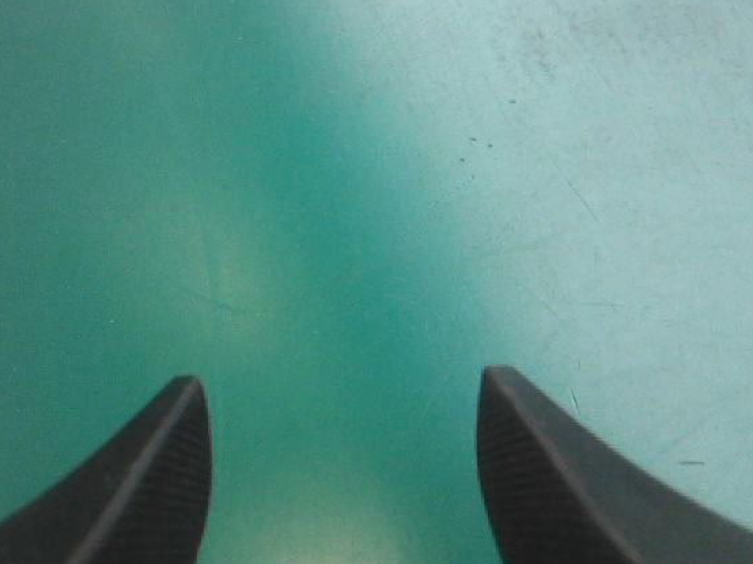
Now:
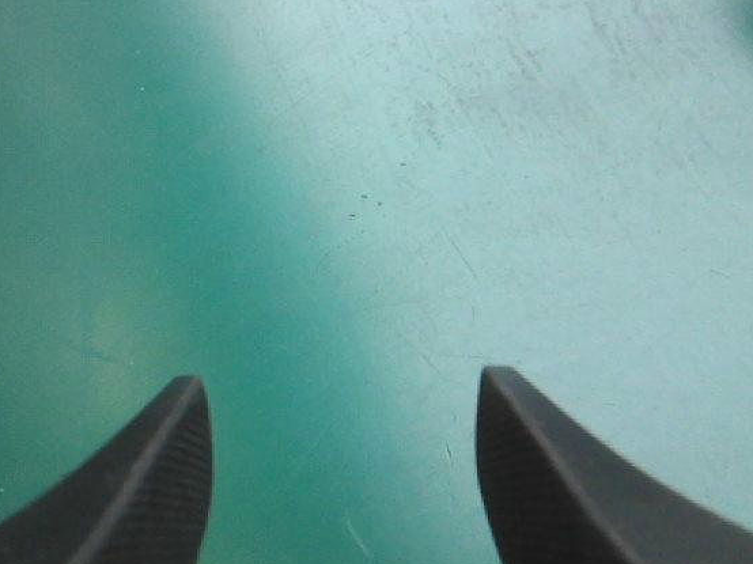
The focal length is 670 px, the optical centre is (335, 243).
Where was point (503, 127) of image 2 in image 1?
[623, 53]
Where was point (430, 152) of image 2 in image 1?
[542, 87]
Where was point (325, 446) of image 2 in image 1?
[448, 392]
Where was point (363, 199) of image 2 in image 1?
[472, 141]
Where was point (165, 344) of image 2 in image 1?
[286, 295]
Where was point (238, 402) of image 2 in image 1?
[360, 350]
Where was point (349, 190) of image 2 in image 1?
[457, 133]
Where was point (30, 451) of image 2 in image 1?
hidden
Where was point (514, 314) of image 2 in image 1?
[640, 257]
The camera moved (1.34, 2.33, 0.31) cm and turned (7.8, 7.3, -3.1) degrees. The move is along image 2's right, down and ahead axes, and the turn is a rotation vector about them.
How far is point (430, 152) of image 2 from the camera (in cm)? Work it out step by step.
Same point in image 1: (542, 87)
Lens distortion: small
With the camera's turn undone = (542, 87) rotated by (-7.8, -7.3, 3.1) degrees = (453, 193)
Shift in y = 193 - 152 = 41 px
Pixels from centre = 193 - 243 = -50 px
Depth = (focal length × move down - pixels from centre × move ahead) / shift = (670 × 2.33 - (-50) × 0.31) / 41 = (1561.1 - (-15.5)) / 41 = 1576.6 / 41 = 38.5 cm
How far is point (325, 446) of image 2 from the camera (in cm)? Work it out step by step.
Same point in image 1: (448, 392)
Lens distortion: small
With the camera's turn undone = (448, 392) rotated by (-7.8, -7.3, 3.1) degrees = (353, 493)
Shift in y = 493 - 446 = 47 px
Pixels from centre = 493 - 243 = 250 px
Depth = (focal length × move down - pixels from centre × move ahead) / shift = (670 × 2.33 - 250 × 0.31) / 47 = (1561.1 - 77.5) / 47 = 1483.6 / 47 = 31.6 cm
